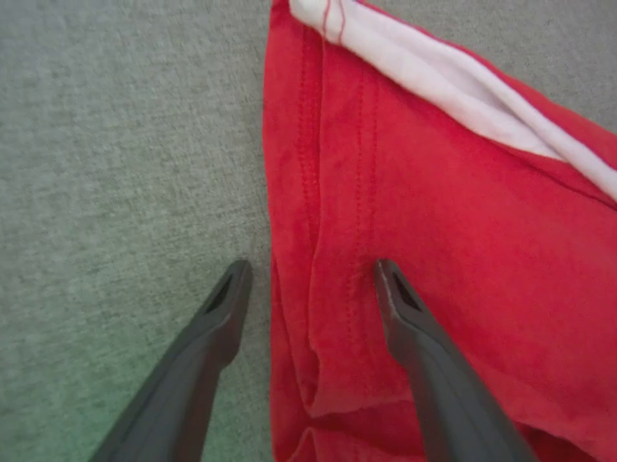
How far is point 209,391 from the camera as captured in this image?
7.2cm

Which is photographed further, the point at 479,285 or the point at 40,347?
the point at 479,285

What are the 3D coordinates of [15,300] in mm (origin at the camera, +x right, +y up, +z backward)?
(-77, -18, -85)

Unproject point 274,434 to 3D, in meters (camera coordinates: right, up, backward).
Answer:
(-0.010, -0.060, -0.094)

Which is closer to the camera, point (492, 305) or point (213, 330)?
point (213, 330)

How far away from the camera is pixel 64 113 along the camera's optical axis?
97mm

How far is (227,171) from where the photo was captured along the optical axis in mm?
105

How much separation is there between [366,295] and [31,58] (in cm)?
12.9

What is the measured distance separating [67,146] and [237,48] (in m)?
0.065

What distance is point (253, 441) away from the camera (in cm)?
9.3

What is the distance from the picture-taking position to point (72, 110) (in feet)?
0.320

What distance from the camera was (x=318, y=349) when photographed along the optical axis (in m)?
0.094

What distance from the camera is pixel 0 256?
86 millimetres

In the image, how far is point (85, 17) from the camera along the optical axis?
0.343 feet

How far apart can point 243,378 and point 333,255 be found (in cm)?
4.5

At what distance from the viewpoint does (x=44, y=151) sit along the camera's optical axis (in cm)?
9.3

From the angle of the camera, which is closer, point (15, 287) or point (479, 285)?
point (15, 287)

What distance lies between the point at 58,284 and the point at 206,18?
0.101m

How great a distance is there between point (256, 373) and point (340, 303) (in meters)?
0.032

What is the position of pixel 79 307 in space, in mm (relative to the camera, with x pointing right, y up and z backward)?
(-62, -21, -88)
